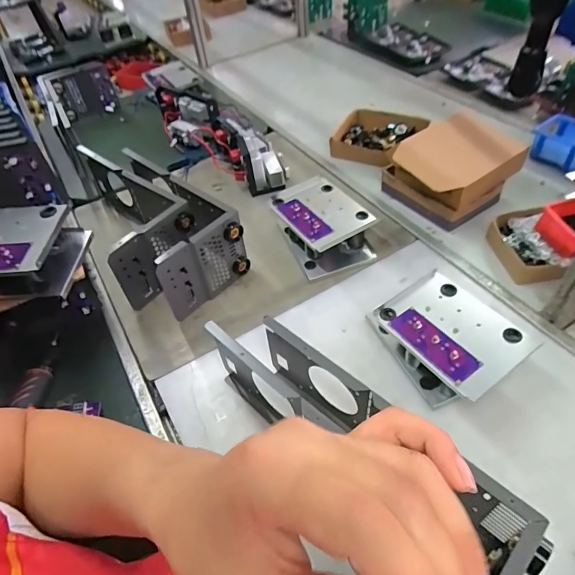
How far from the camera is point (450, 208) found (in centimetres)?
83.1

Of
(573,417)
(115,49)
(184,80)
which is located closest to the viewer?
(573,417)

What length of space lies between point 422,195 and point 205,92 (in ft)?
2.825

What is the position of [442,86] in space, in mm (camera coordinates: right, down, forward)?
(488, -632, 1323)

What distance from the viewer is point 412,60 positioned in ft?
4.580

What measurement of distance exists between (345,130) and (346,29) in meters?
0.717

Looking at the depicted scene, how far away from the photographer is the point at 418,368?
26.32 inches

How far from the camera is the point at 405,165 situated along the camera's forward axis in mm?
867

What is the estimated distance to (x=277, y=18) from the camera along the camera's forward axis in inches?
75.66

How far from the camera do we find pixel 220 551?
14.4 cm

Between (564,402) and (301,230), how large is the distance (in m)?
0.525

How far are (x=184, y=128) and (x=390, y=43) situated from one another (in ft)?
2.594

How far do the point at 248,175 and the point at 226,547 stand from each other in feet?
3.117

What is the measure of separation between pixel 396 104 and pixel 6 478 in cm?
137.9

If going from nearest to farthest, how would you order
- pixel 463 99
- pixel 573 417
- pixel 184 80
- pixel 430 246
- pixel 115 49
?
pixel 573 417 → pixel 430 246 → pixel 463 99 → pixel 184 80 → pixel 115 49

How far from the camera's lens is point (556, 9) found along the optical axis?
47.3cm

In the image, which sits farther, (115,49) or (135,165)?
(115,49)

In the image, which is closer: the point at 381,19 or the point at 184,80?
the point at 184,80

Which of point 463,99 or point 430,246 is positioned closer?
point 430,246

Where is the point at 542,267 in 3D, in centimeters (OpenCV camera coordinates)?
(45.8, -3.6, 75.4)

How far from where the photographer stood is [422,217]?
0.923 m

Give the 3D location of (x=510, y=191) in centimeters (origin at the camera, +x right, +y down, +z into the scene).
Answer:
(49.8, -21.5, 93.6)

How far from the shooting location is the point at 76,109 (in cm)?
143.5
